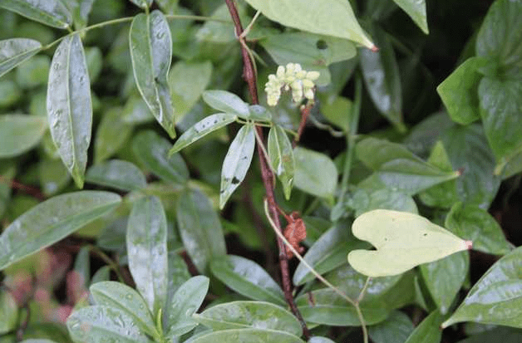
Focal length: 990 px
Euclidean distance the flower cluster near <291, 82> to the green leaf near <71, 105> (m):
0.118
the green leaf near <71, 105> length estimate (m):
0.080
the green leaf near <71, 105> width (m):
0.023
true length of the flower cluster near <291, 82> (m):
0.028
